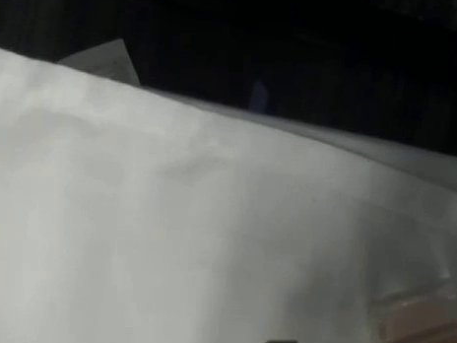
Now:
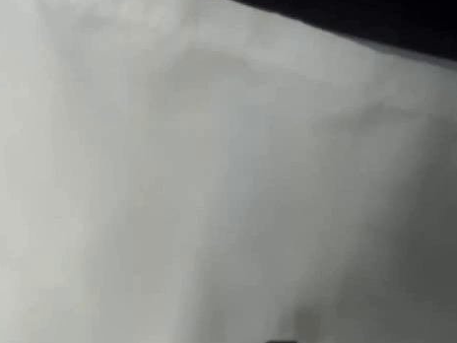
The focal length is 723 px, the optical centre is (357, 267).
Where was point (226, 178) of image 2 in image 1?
[71, 221]
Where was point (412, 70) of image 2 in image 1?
[230, 126]
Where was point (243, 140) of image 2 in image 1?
[85, 187]
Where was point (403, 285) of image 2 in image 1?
[232, 312]
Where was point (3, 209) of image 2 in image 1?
out of view
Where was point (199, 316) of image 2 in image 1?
out of view
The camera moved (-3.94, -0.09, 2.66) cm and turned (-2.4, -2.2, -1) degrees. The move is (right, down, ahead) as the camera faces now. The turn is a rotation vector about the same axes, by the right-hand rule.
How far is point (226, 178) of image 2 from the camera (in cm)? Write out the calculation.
In image 1: (71, 221)
Lens distortion: small
Without the rotation = (71, 221) rotated by (2.4, 2.2, 1) degrees = (103, 187)
Disparity in x = 103 − 226 = -123 px
Pixels from centre = 103 − 357 = -254 px
Depth = (focal length × move right − pixels from centre × move ahead) / disparity = (723 × (-3.94) − (-254) × 2.66) / (-123) = (-2848.62 − (-675.64)) / (-123) = -2172.98 / (-123) = 17.7 cm
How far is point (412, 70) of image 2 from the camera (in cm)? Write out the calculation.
In image 1: (230, 126)
Lens distortion: small
Without the rotation = (230, 126) rotated by (2.4, 2.2, 1) degrees = (260, 93)
Disparity in x = 260 − 412 = -152 px
Pixels from centre = 260 − 357 = -97 px
Depth = (focal length × move right − pixels from centre × move ahead) / disparity = (723 × (-3.94) − (-97) × 2.66) / (-152) = (-2848.62 − (-258.02)) / (-152) = -2590.6 / (-152) = 17.0 cm
